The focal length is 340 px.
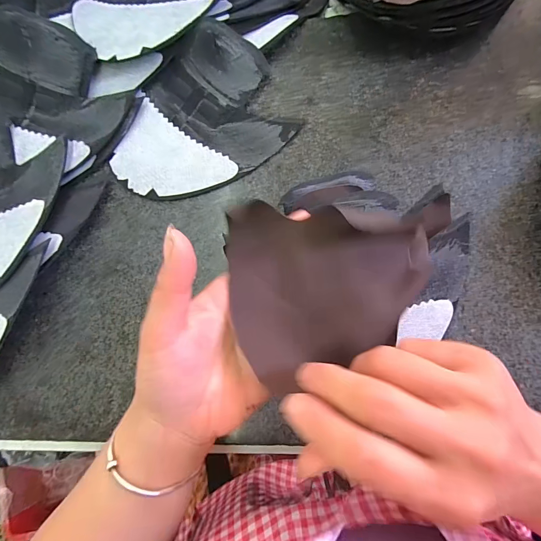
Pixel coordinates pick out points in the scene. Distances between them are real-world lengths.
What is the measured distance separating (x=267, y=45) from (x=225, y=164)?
11.9cm

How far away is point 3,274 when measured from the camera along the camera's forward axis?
29.9cm

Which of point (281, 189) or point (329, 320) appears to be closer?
point (329, 320)

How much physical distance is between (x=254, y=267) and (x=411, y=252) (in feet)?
0.379

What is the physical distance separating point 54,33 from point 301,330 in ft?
1.137

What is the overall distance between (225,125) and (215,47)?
0.236 ft

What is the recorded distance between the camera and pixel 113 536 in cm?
20.7

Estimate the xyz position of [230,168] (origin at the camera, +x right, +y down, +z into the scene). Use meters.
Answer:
(-0.037, -0.095, 0.314)

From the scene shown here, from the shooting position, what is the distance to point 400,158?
304mm

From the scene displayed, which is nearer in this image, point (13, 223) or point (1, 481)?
point (13, 223)

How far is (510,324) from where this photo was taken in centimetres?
28.3

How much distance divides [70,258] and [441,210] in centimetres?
34.4

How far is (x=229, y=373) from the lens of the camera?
0.219 metres

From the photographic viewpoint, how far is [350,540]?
198 millimetres

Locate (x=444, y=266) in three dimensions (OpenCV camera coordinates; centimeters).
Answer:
(14.7, -0.4, 28.3)

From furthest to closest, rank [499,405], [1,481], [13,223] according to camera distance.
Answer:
[1,481] → [13,223] → [499,405]

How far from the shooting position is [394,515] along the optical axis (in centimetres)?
17.1

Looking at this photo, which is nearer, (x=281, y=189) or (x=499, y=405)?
(x=499, y=405)

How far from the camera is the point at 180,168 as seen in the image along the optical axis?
0.318 metres

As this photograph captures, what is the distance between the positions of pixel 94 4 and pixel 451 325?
466 millimetres

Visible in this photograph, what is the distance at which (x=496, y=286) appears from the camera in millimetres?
287

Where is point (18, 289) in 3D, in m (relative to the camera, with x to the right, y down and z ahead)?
(-0.219, 0.016, 0.291)

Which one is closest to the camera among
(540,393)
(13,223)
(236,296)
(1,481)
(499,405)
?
(499,405)
